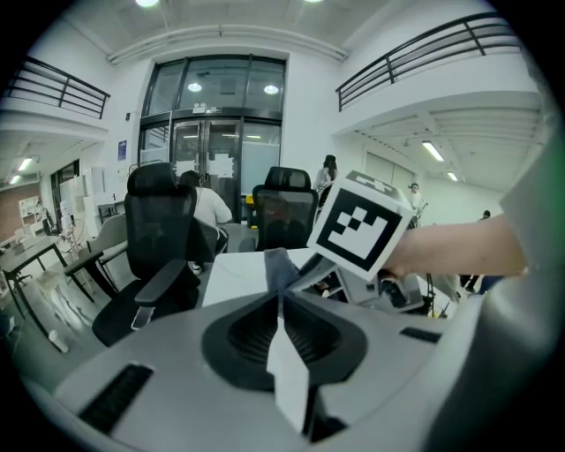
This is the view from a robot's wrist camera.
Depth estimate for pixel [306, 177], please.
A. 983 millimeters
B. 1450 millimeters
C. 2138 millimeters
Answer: A.
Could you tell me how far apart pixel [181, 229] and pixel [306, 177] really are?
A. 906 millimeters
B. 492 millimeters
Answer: A.
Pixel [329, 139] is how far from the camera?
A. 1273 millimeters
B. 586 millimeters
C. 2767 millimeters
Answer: C.
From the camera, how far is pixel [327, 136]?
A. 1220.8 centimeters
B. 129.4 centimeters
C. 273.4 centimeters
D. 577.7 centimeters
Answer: C.
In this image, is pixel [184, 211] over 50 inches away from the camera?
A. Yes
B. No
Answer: B.
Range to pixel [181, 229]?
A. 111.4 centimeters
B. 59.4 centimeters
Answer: B.
